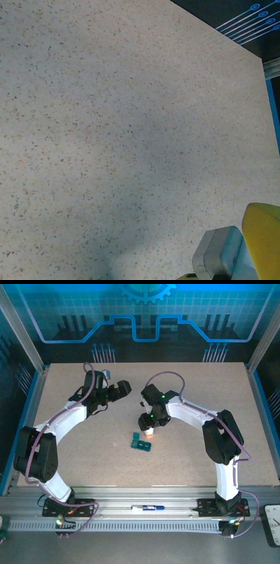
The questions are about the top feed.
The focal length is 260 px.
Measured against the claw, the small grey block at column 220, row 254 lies right.
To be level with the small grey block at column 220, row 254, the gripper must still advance 0.037 metres.
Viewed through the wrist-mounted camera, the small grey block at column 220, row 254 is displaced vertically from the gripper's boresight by 0.072 metres down.
